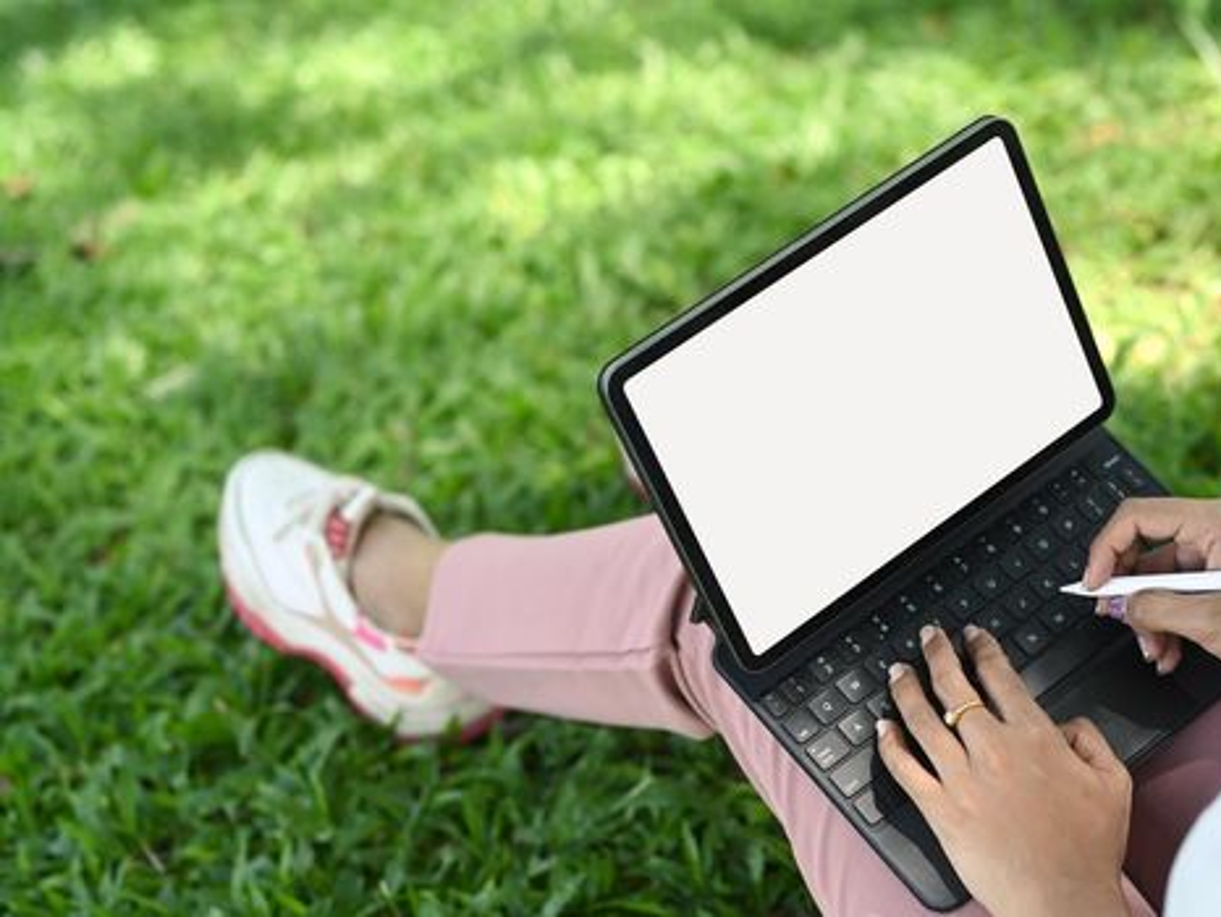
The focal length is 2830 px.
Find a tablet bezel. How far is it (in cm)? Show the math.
Position in the image: (763, 281)
Edges: (674, 543), (1031, 171)
Span in the image = √((1031 − 674)² + (543 − 171)²) = 516 px
Real span ≈ 25.3 cm
Distance from the camera = focal length × real span / span in the image = 2830 × 25.3 / 516 = 138.8 cm
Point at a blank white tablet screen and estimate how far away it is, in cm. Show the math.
Position in the image: (865, 396)
Edges: (703, 548), (1038, 239)
Span in the image = √((1038 − 703)² + (548 − 239)²) = 456 px
Real span ≈ 23.5 cm
Distance from the camera = focal length × real span / span in the image = 2830 × 23.5 / 456 = 145.8 cm
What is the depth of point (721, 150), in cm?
240.2
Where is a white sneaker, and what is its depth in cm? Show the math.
Position in the image: (318, 598)
Edges: (237, 465), (436, 734)
Span in the image = √((436 − 237)² + (734 − 465)²) = 335 px
Real span ≈ 21.4 cm
Distance from the camera = focal length × real span / span in the image = 2830 × 21.4 / 335 = 180.8 cm
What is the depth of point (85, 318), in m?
2.268
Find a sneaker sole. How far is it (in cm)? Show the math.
Position in the image: (318, 643)
Edges: (218, 541), (470, 740)
Span in the image = √((470 − 218)² + (740 − 541)²) = 321 px
Real span ≈ 20.6 cm
Distance from the camera = focal length × real span / span in the image = 2830 × 20.6 / 321 = 181.6 cm
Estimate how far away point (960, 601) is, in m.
1.480
